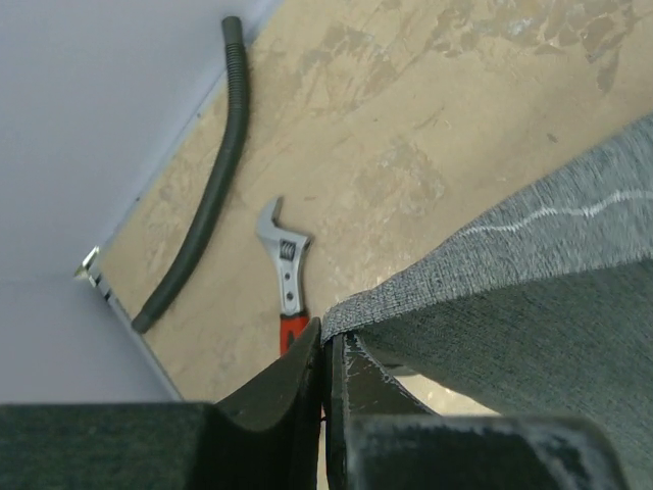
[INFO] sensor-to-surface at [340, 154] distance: 0.453 m
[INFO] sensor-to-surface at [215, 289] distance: 0.515 m
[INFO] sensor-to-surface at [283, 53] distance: 0.495 m
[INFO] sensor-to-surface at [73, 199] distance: 0.559 m
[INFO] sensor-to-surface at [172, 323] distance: 0.541 m
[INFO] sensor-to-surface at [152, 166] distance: 0.585 m
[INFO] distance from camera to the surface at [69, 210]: 0.567 m
